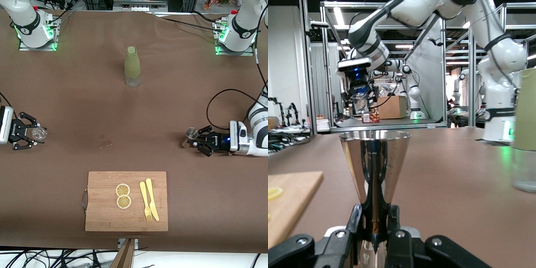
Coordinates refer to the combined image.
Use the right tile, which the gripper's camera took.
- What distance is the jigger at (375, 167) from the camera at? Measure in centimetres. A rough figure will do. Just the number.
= 12
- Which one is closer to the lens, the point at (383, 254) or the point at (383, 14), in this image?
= point at (383, 254)
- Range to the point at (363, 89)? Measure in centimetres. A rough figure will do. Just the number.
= 74
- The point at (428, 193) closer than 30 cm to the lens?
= no
